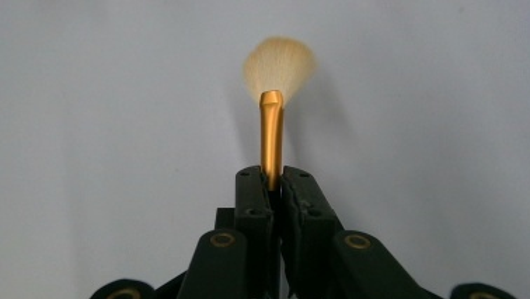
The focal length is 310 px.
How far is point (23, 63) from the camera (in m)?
0.165
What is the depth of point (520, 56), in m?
0.128
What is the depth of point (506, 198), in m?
0.114
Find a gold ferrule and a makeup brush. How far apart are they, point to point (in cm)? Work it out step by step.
Gold ferrule: at (271, 98), depth ≈ 8.6 cm
Makeup brush: at (279, 66), depth ≈ 8.6 cm
Gap in the image plane ≈ 0.9 cm
Depth gap = 8.6 − 8.6 = 0.0 cm
Straight-line distance = √(gap in the image plane² + depth gap²) = √(0.9² + 0.0²) = 0.9 cm
